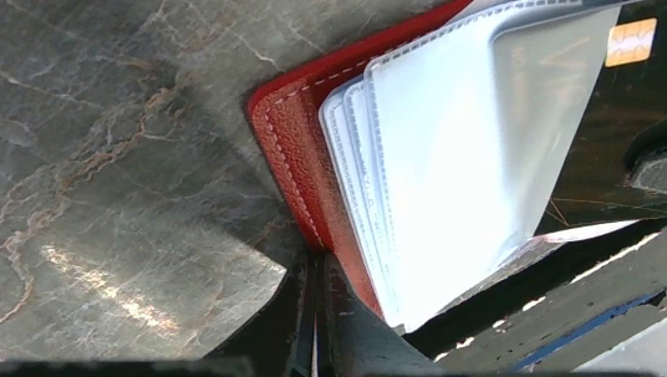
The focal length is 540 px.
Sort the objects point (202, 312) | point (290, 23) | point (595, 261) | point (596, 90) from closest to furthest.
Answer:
1. point (290, 23)
2. point (596, 90)
3. point (202, 312)
4. point (595, 261)

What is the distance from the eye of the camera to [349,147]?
11.4cm

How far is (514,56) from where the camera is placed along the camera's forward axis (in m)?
0.114

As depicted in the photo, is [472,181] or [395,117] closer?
[395,117]

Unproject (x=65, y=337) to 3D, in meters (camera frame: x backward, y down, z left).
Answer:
(-0.134, 0.038, 0.068)

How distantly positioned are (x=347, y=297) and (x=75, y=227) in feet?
0.192

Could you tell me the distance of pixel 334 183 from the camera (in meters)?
0.126

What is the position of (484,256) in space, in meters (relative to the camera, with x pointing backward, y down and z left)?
(-0.161, 0.020, -0.045)

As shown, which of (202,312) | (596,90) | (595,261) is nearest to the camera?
(596,90)

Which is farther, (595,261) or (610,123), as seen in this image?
(595,261)

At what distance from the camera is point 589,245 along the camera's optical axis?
8.76 inches

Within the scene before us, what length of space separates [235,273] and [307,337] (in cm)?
5.8

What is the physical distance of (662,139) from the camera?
135 millimetres

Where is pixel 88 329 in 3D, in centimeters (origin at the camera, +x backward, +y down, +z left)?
(-13.4, 3.6, 6.2)

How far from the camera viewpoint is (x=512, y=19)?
0.110 meters

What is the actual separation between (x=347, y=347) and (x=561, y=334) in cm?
22.6

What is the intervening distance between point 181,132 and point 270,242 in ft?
0.143

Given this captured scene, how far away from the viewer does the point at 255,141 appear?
0.373ft

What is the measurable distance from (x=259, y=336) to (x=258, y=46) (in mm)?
51

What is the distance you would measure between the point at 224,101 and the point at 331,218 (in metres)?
0.043

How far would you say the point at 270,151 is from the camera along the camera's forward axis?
11.4 centimetres

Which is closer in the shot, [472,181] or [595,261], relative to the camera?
[472,181]

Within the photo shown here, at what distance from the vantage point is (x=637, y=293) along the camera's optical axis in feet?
0.881
